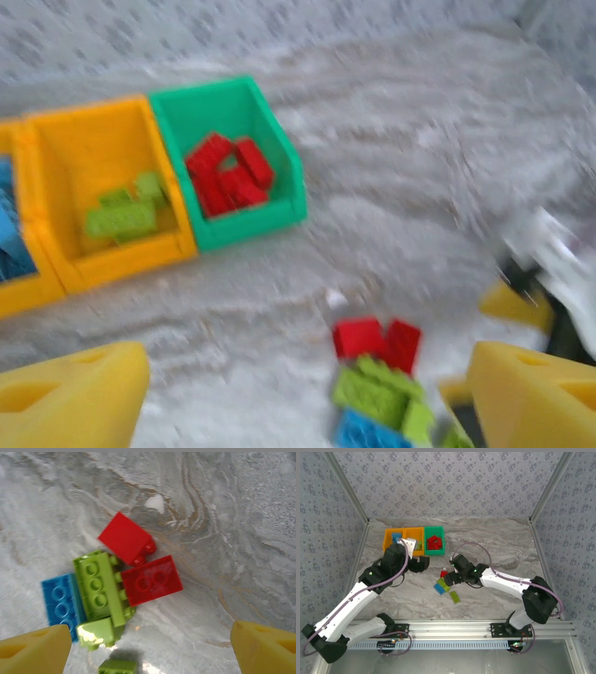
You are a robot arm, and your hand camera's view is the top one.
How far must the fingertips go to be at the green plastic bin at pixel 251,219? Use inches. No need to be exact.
11
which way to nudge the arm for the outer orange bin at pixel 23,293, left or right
left
